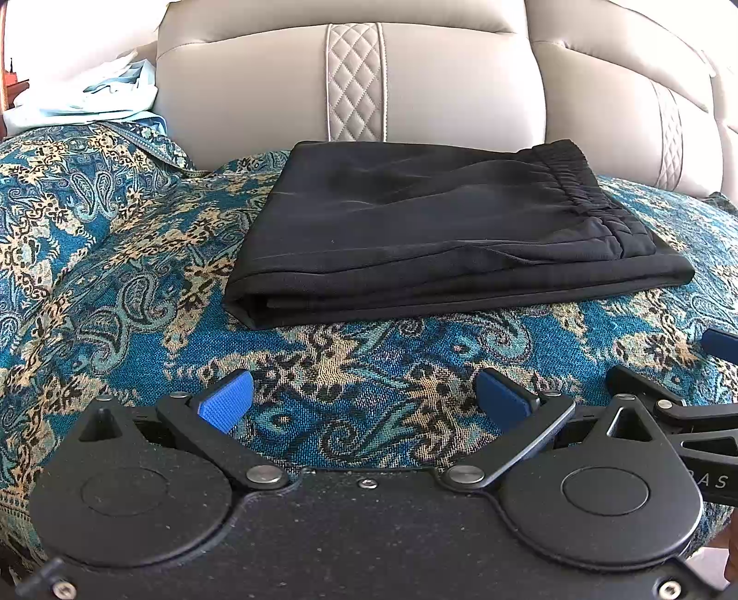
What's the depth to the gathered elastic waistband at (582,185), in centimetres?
24.7
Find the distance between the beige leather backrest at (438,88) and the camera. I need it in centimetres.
44.7
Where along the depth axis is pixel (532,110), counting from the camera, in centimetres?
47.2
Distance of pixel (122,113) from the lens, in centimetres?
38.5
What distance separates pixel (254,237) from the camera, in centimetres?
20.1
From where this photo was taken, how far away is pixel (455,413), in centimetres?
14.0
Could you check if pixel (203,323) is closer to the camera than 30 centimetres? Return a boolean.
true
